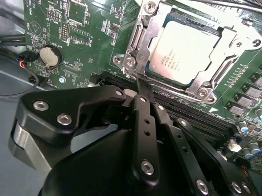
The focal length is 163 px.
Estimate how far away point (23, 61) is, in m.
0.157
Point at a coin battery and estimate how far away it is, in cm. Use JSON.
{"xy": [50, 56], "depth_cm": 16.1}
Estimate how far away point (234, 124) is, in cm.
16.1
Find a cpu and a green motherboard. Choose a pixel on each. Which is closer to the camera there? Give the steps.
Cpu: at (187, 51), depth ≈ 12.7 cm
Green motherboard: at (86, 45), depth ≈ 15.3 cm
Compare the depths: 12.7 < 15.3
Closer: cpu
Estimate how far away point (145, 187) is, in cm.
6.0
